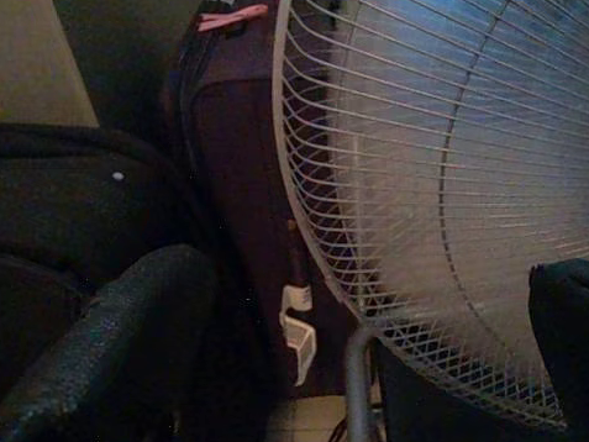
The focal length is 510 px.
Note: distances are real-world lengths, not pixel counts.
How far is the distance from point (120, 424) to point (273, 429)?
0.832 m

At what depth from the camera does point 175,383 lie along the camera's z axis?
0.274ft

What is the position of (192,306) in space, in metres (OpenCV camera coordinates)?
(-0.018, 0.015, 0.091)

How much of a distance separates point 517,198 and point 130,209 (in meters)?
0.327

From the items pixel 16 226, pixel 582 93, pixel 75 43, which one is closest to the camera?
pixel 582 93

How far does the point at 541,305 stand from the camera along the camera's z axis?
9.1 cm

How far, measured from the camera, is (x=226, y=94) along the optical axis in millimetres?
527

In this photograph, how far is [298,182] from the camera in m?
0.280

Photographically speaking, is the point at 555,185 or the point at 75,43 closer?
the point at 555,185

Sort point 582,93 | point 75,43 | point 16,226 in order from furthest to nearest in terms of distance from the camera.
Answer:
1. point 75,43
2. point 16,226
3. point 582,93

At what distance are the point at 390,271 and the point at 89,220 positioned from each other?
0.834 ft

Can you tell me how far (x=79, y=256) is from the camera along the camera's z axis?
1.281 feet

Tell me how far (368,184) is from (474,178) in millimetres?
55

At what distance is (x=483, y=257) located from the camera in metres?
0.269

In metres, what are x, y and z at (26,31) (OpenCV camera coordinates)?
(-0.264, -0.187, 0.523)

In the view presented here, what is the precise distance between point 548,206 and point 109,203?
34.8 cm

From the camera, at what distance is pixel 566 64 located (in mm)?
206

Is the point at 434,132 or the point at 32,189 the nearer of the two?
the point at 434,132

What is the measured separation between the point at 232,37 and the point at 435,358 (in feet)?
1.493

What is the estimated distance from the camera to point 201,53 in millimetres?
598

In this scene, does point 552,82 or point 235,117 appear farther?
point 235,117

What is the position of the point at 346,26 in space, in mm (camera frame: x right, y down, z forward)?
(22, -83, 216)

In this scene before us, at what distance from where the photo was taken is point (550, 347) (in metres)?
0.089
